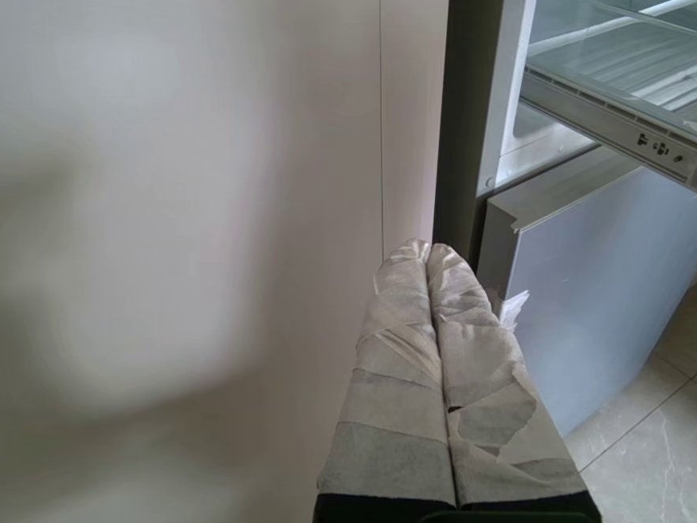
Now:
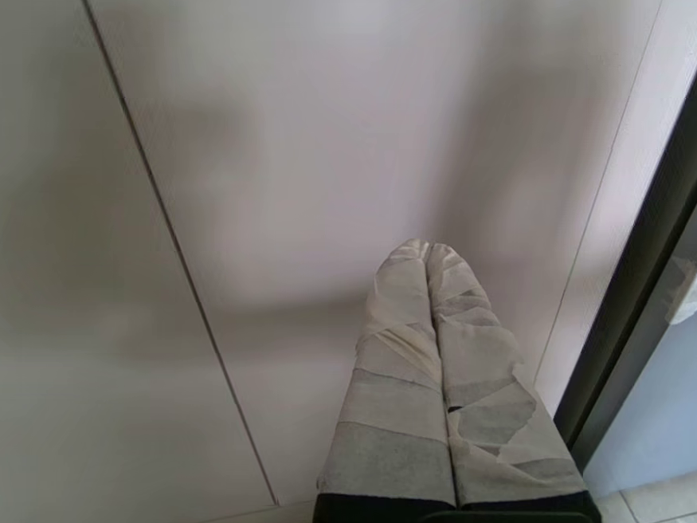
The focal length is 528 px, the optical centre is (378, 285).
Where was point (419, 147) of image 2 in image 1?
[148, 274]
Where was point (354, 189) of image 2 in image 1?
[77, 346]
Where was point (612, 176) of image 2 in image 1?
[391, 231]
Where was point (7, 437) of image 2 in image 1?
out of view
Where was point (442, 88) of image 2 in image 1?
[148, 204]
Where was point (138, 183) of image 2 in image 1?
out of view
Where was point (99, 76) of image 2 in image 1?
out of view
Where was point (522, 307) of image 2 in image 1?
[345, 378]
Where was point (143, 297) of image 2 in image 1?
out of view
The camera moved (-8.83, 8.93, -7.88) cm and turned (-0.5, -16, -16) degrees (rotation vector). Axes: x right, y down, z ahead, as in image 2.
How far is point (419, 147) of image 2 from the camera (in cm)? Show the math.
Same point in image 1: (148, 274)
Lens distortion: small
With the camera's turn undone = (148, 274) rotated by (0.5, 16, 16) degrees = (318, 232)
Shift in x = 318 - 419 = -101 px
Pixels from centre = 318 - 378 = -60 px
Depth = (focal length · move right - pixels from centre · move ahead) / shift = (528 · (-8.83) - (-60) · (-7.88)) / (-101) = (-4662.24 - 472.8) / (-101) = -5135.04 / (-101) = 50.8 cm
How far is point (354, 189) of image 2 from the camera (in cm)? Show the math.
Same point in image 1: (77, 346)
Lens distortion: small
With the camera's turn undone = (77, 346) rotated by (0.5, 16, 16) degrees = (244, 278)
Shift in x = 244 - 354 = -110 px
Pixels from centre = 244 - 378 = -134 px
Depth = (focal length · move right - pixels from centre · move ahead) / shift = (528 · (-8.83) - (-134) · (-7.88)) / (-110) = (-4662.24 - 1055.92) / (-110) = -5718.16 / (-110) = 52.0 cm
